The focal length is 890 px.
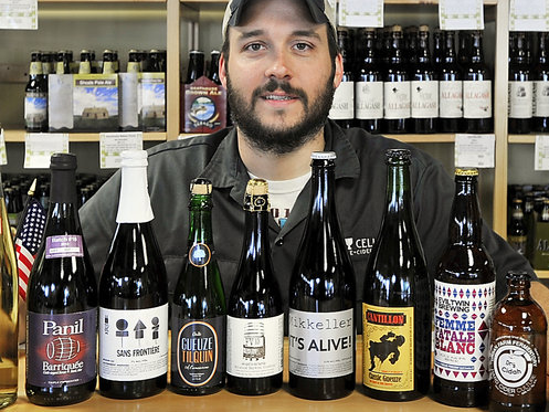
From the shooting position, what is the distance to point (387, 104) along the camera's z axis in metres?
2.82

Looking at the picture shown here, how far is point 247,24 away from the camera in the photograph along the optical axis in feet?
5.66

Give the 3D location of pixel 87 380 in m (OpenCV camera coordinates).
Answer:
(-0.22, 0.21, 1.05)

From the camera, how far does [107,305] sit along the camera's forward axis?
105 cm

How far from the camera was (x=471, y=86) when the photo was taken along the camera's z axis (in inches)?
111

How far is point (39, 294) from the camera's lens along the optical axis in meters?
1.06

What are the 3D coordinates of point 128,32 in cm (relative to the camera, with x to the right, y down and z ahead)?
(-52, -62, 321)

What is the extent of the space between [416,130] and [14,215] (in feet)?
4.46

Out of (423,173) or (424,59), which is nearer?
(423,173)

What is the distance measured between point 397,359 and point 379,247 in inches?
5.7

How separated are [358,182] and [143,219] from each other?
2.68 ft

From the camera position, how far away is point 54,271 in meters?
1.06

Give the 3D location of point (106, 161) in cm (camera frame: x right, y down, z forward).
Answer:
(-52, -14, 278)

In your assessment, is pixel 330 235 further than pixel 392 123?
No

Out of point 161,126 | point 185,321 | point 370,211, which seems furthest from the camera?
point 161,126

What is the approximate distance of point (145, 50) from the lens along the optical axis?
124 inches

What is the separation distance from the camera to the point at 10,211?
2.97 meters

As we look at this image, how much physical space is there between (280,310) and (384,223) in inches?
6.8

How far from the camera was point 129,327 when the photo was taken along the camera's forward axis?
103cm

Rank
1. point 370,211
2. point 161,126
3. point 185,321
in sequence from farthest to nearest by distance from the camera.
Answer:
point 161,126
point 370,211
point 185,321

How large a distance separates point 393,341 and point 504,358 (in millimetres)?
128

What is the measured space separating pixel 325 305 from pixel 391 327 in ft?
0.27

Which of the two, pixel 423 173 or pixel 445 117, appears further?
pixel 445 117
